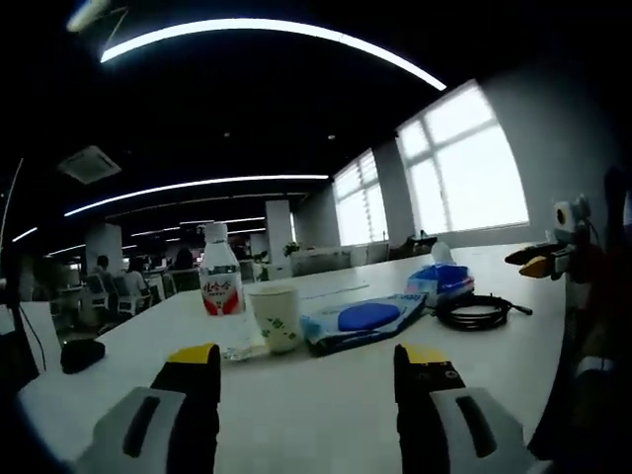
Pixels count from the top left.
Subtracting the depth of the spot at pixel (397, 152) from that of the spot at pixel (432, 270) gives -2.70m.
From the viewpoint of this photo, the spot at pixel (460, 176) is 2.09m away.
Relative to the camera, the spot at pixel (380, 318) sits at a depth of 0.30m.
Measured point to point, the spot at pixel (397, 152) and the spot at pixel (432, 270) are 3.38m apart.
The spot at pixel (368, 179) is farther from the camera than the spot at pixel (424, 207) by 1.14m.
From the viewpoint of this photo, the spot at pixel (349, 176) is 4.56m away.
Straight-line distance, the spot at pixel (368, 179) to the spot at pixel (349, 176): 0.74m.
